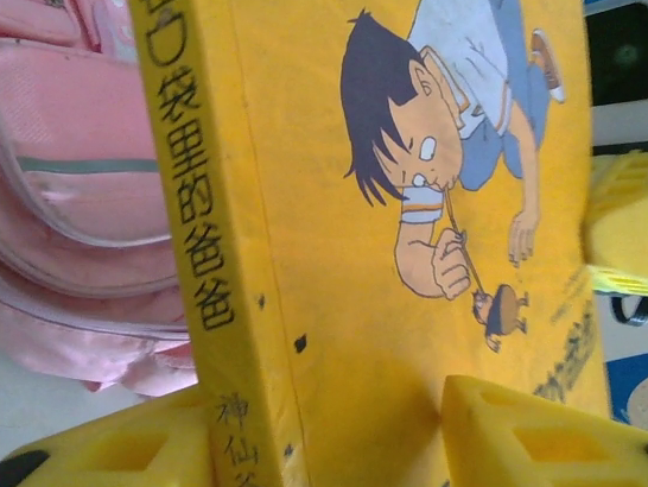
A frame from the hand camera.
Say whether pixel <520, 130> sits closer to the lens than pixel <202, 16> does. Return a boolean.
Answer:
False
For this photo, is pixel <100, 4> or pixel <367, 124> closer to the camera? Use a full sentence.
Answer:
Of pixel <100, 4> and pixel <367, 124>, the shallower in depth is pixel <367, 124>.
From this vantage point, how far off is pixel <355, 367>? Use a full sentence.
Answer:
The z-distance from the camera to pixel <355, 367> is 8.0 cm.
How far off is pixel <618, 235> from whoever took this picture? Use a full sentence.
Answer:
Pixel <618, 235> is at a depth of 14.9 cm.
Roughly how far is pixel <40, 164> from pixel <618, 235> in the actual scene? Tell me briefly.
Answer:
Straight-line distance, pixel <40, 164> to pixel <618, 235>: 28.6 cm.
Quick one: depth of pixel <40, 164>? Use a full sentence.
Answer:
Relative to the camera, pixel <40, 164> sits at a depth of 26.6 cm.
